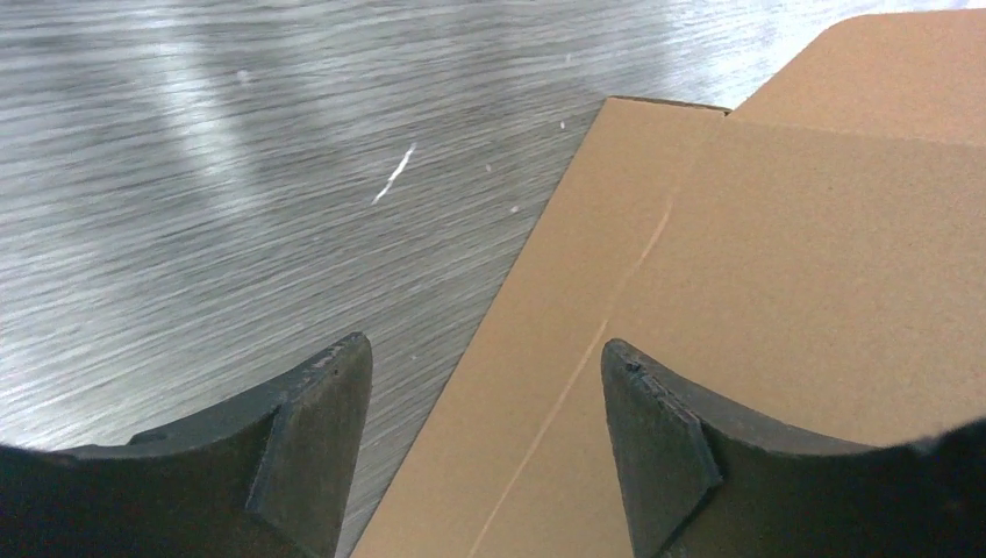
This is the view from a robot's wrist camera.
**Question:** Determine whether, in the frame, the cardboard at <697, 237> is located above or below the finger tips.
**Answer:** above

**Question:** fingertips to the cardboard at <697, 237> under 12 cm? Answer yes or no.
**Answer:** yes

